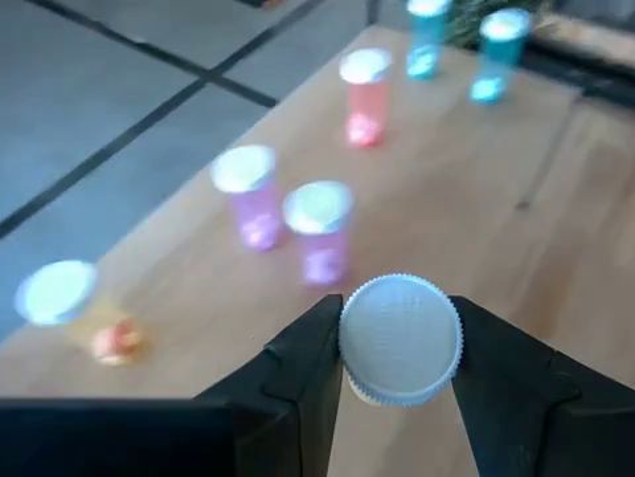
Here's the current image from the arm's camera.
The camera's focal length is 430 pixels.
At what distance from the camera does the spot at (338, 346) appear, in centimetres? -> I'd say 8.7 centimetres.
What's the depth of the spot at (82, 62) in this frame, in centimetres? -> Depth: 215.2 centimetres.
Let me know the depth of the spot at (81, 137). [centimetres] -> The spot at (81, 137) sits about 183.0 centimetres away.
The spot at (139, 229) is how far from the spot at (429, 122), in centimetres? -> About 21.3 centimetres, straight-line.
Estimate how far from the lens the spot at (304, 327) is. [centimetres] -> Approximately 8.4 centimetres.
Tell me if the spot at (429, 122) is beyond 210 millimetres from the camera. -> yes
